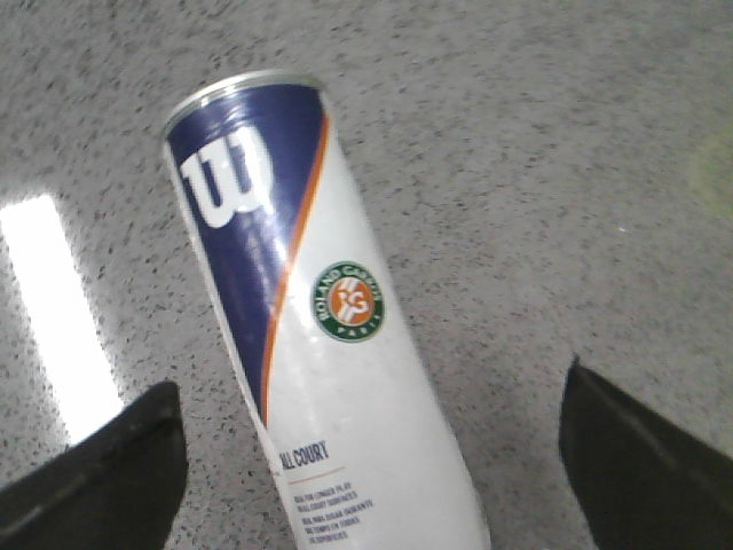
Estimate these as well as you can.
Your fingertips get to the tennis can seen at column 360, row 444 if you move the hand 0 centimetres left, 5 centimetres down and 6 centimetres forward.
